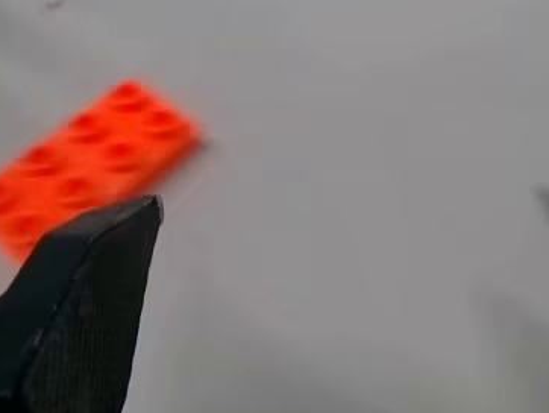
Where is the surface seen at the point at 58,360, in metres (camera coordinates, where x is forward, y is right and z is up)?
(0.065, -0.023, -0.016)

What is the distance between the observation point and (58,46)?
20.5 centimetres

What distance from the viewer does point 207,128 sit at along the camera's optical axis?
0.188 m

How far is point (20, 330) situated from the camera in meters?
0.063

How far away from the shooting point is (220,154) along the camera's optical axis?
183 mm

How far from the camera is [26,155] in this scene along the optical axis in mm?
171

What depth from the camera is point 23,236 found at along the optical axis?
0.157 metres

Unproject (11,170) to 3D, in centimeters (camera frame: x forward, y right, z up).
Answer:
(16.9, -7.3, 1.0)

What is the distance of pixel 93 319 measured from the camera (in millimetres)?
74

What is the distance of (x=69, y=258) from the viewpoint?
7.3 centimetres

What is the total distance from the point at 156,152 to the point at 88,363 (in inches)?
4.19

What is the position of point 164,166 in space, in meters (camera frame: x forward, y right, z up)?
(0.175, -0.032, 0.012)

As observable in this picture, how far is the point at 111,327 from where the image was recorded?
8.0cm
